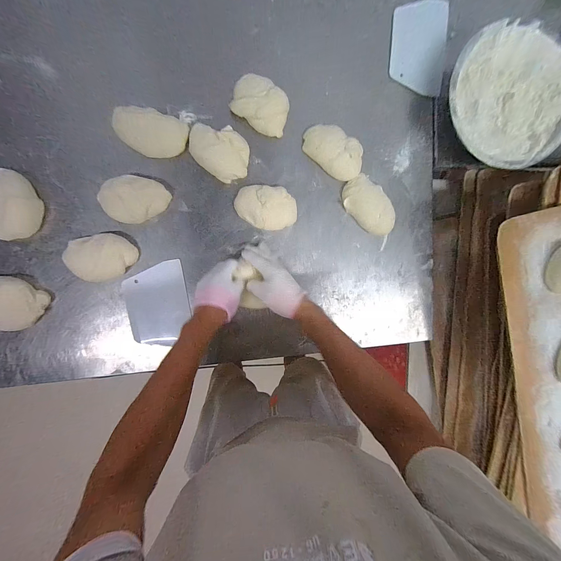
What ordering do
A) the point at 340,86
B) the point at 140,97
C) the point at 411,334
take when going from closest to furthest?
the point at 140,97 → the point at 340,86 → the point at 411,334

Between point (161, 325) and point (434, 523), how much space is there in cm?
52.5

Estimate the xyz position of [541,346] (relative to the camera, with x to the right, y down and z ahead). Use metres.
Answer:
(0.521, 0.132, 0.496)

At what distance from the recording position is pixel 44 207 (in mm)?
492

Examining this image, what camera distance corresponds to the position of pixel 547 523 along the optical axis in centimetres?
53.6

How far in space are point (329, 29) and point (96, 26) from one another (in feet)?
1.52

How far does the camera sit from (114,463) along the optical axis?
1.081 feet

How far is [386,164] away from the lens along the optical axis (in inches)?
22.19

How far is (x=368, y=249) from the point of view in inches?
22.48

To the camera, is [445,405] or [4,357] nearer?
[4,357]

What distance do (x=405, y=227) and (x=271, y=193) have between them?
1.060ft

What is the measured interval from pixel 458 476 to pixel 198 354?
388 mm

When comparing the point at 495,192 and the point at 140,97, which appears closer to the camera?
the point at 140,97

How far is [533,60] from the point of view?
0.52m

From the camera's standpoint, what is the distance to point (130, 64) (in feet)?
1.59

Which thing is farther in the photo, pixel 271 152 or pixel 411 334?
pixel 411 334

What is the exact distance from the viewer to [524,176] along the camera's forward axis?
539mm

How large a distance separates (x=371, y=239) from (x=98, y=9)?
2.318ft

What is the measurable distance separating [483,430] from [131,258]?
3.150 feet

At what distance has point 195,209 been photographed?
1.731 feet

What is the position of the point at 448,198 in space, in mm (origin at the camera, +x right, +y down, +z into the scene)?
(439, -216, 651)

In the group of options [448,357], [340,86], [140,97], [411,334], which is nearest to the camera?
[140,97]

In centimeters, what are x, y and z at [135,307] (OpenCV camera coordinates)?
(-31.1, 5.7, 53.5)
